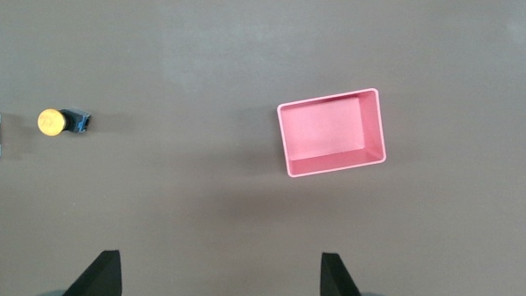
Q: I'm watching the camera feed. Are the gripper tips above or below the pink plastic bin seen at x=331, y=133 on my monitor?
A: below
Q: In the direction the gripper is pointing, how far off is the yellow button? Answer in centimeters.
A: 33.8
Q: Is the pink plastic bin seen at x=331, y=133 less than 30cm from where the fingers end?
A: no
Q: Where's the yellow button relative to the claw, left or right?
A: left
